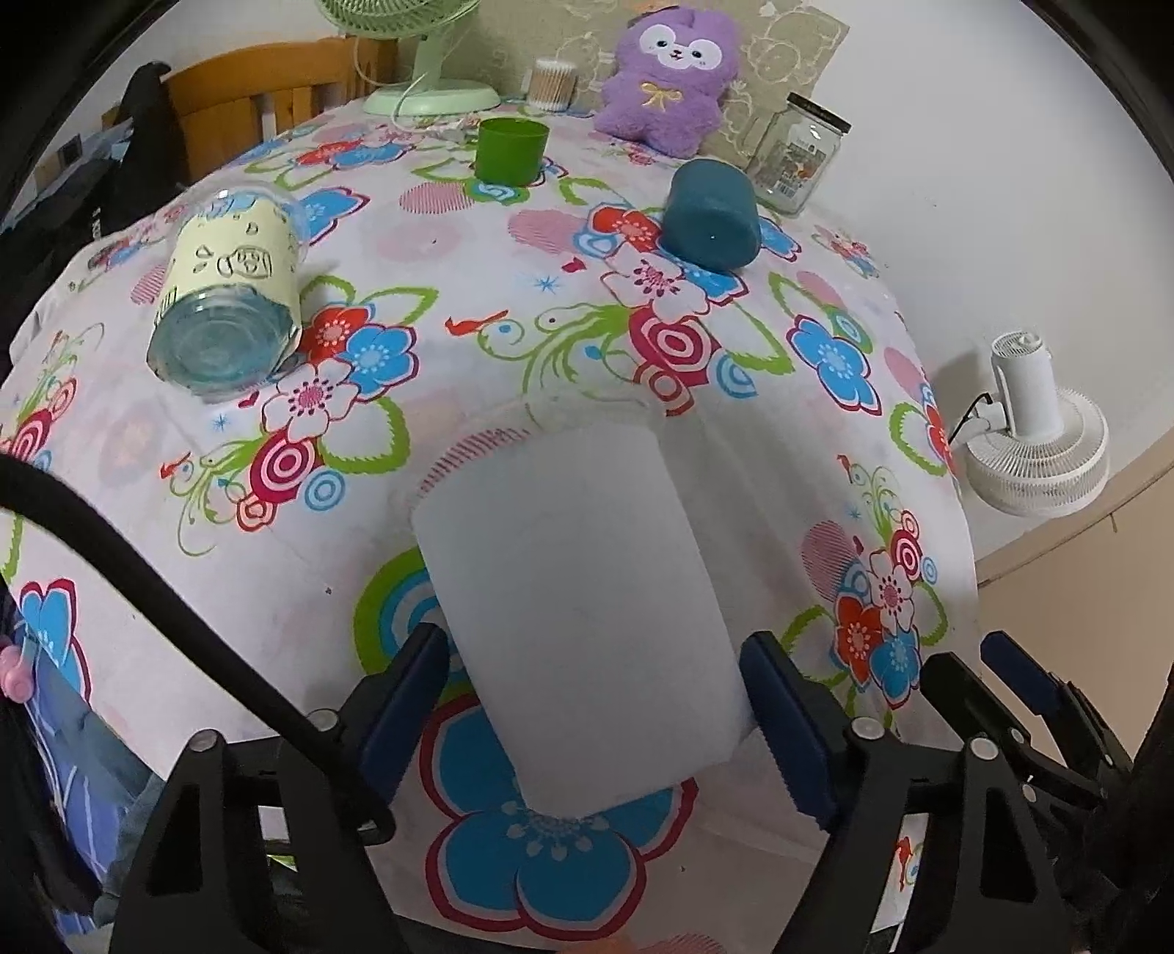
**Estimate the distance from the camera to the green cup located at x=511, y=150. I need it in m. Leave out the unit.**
0.24

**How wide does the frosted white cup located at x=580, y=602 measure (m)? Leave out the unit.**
0.06

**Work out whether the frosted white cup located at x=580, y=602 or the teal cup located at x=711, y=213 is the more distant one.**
teal cup

